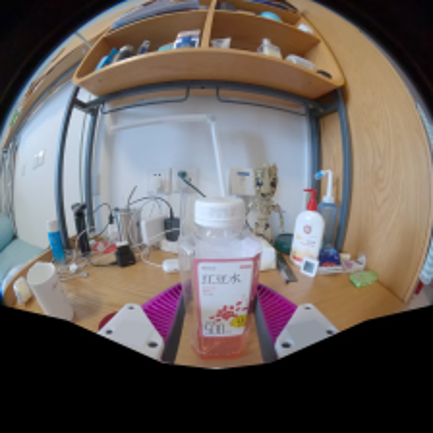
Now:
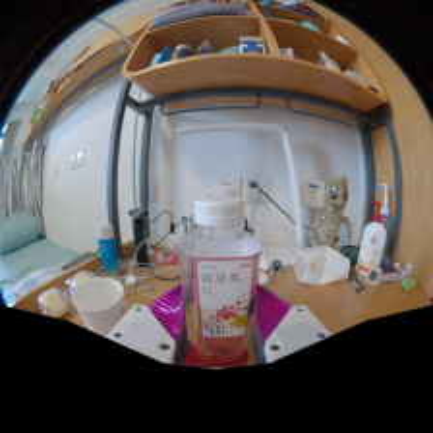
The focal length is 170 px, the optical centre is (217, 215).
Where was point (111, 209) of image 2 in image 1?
[57, 205]
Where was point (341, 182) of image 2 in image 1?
[267, 169]
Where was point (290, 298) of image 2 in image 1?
hidden
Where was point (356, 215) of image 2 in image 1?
[298, 204]
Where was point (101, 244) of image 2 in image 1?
[50, 237]
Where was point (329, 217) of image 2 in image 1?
[256, 205]
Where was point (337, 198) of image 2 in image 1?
[263, 185]
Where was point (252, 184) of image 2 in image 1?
[181, 174]
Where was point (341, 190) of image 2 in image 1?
[267, 177]
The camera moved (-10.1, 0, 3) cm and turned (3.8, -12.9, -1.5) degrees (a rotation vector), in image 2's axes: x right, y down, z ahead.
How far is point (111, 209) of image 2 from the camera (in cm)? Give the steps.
Match in image 1: (57, 205)
Lens distortion: too large to triangulate
Depth by eye ≈ 37.4 cm
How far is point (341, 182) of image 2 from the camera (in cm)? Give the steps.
Match in image 1: (267, 169)
Lens distortion: too large to triangulate
Depth by eye ≈ 34.0 cm
